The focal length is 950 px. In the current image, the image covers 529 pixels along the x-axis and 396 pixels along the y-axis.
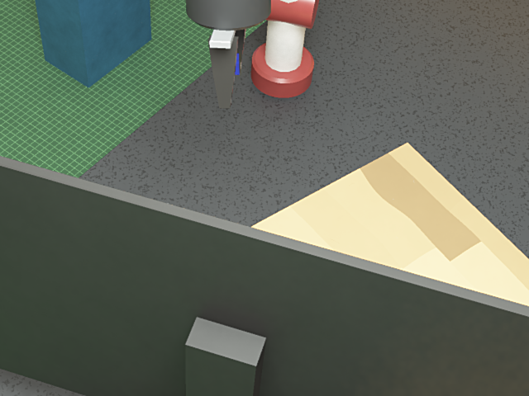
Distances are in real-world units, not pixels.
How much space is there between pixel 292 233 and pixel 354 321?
18.21 inches

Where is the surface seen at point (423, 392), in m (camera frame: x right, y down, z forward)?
(0.118, 0.145, 0.702)

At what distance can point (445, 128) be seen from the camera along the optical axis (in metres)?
1.240

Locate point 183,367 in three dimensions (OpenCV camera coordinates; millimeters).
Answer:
(-67, 142, 788)

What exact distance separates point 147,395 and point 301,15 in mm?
520

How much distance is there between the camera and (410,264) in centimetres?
110.0

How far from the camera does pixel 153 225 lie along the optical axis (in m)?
0.643

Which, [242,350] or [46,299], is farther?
[46,299]

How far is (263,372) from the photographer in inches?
29.67

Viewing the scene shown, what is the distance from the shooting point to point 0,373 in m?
0.984

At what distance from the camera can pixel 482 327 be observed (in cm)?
61.7

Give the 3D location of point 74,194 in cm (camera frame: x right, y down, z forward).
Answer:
(-12.9, -0.3, 64.3)

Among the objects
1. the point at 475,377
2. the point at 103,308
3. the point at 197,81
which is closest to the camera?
the point at 475,377

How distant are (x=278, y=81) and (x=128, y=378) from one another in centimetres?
52.1

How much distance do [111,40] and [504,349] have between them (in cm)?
186.8

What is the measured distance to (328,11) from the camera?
1.370 m

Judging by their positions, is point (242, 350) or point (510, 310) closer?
point (510, 310)

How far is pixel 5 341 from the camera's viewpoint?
85.4 cm

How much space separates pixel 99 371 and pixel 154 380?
0.056 m

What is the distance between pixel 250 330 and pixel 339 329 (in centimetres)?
7.4

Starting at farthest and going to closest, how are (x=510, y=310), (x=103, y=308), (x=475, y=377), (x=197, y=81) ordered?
(x=197, y=81)
(x=103, y=308)
(x=475, y=377)
(x=510, y=310)

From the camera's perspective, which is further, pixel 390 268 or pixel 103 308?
pixel 103 308

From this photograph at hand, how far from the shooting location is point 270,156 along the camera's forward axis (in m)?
1.192
